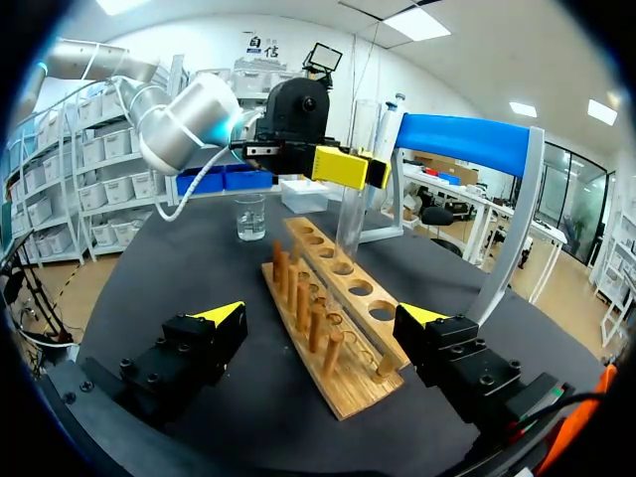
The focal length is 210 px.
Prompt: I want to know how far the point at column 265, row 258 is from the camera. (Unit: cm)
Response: About 35.2 centimeters.

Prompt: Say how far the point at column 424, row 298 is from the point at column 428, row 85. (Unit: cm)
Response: About 400.9 centimeters.

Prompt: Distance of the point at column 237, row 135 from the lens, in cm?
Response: About 25.1 centimeters.

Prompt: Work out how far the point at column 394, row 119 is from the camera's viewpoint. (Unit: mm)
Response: About 302 millimeters.

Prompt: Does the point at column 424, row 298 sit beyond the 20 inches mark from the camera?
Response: No.

